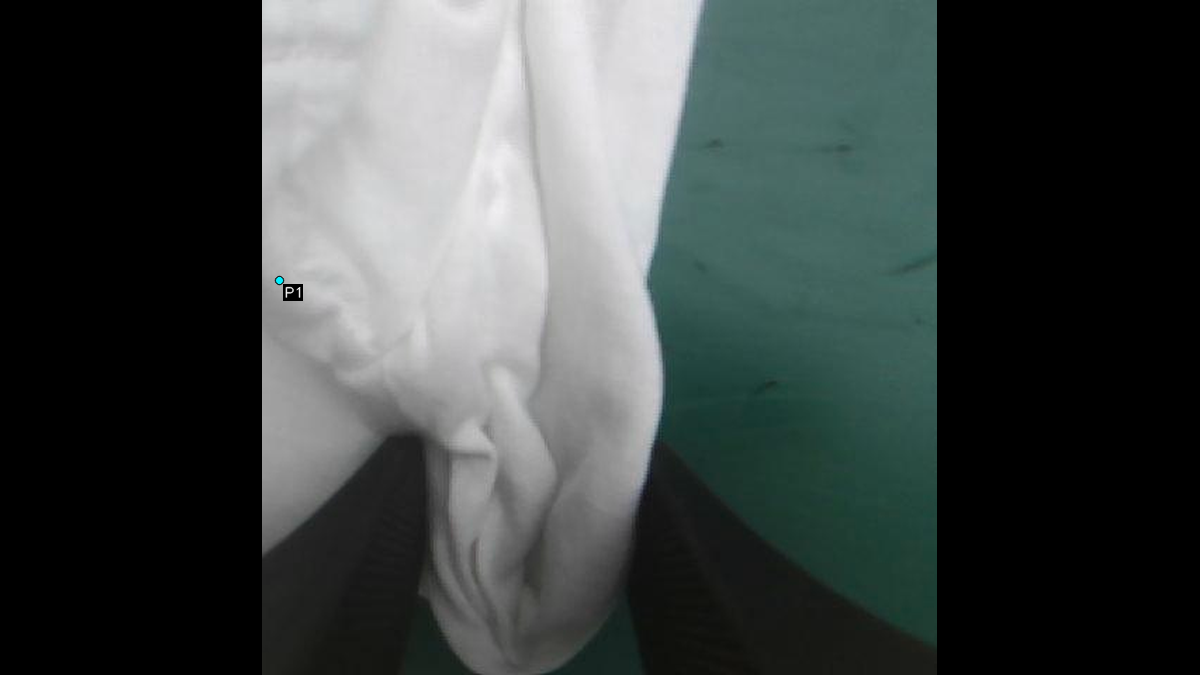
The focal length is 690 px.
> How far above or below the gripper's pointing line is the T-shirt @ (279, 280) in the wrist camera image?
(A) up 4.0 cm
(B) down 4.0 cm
A
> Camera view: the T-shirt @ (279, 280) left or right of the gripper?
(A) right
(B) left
B
